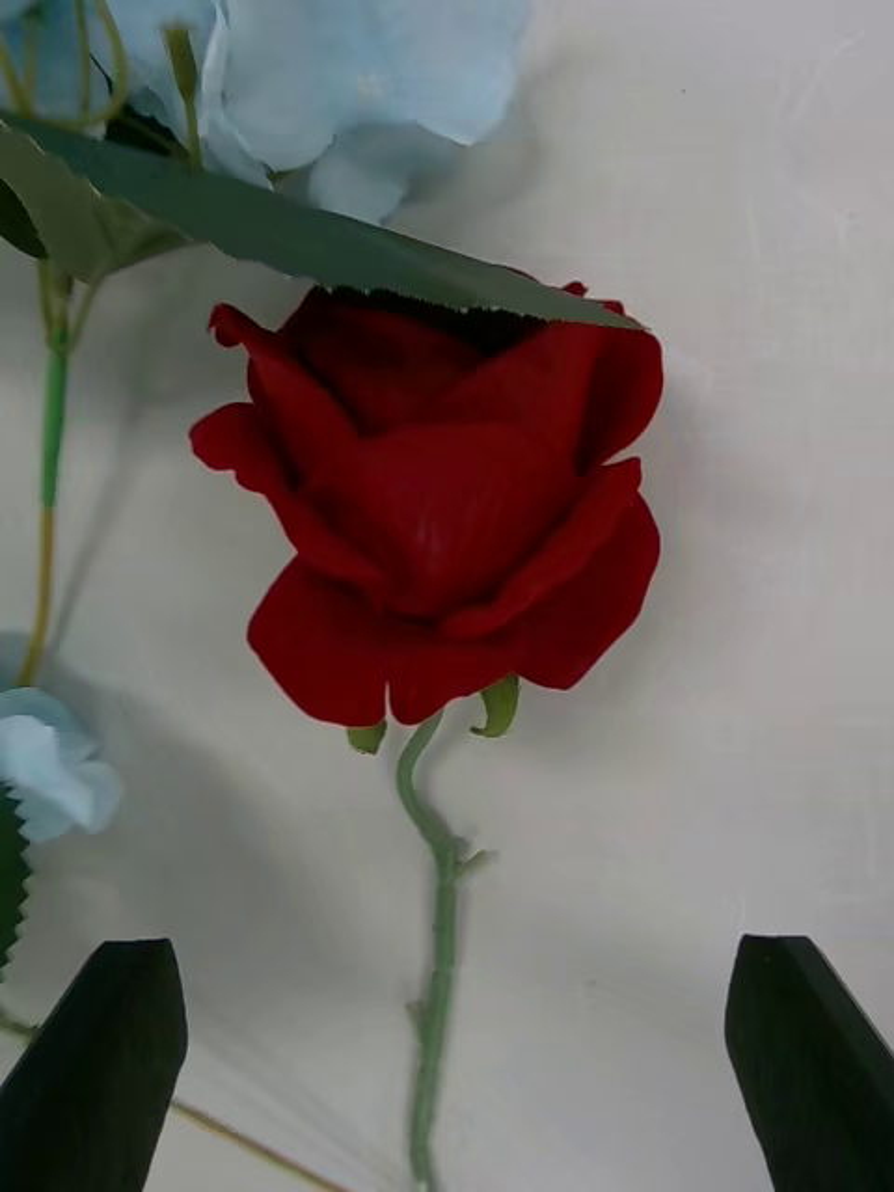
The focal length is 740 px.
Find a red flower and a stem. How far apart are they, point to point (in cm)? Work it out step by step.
Red flower: at (433, 507), depth ≈ 11.5 cm
Stem: at (447, 853), depth ≈ 19.7 cm
Offset in the image plane ≈ 8.3 cm
Depth offset = 19.7 - 11.5 = 8.2 cm
Distance = √(offset in the image plane² + depth offset²) = √(8.3² + 8.2²) = 11.7 cm
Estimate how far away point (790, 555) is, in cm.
16.0
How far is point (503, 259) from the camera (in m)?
0.160
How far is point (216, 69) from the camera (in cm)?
11.2
